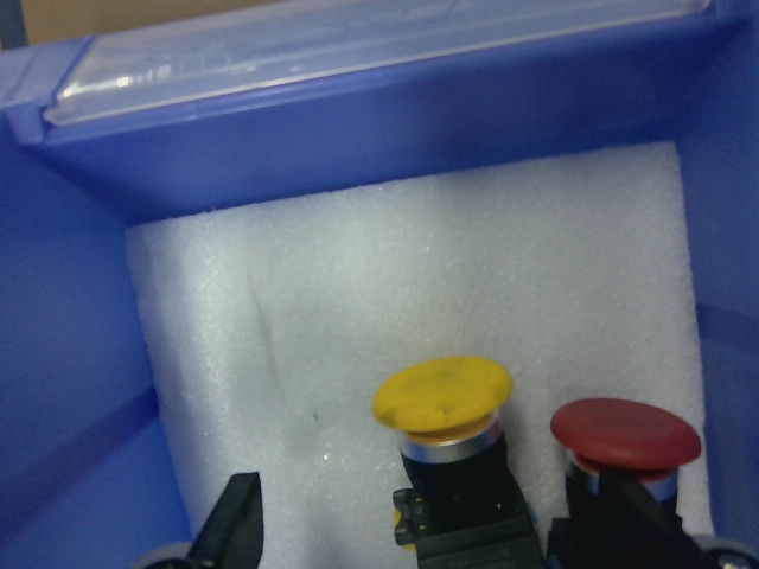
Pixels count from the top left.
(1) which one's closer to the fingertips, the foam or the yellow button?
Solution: The yellow button
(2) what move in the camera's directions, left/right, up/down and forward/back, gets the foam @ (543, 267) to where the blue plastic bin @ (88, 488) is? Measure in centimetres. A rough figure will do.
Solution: 13 cm to the left / 6 cm down / 3 cm back
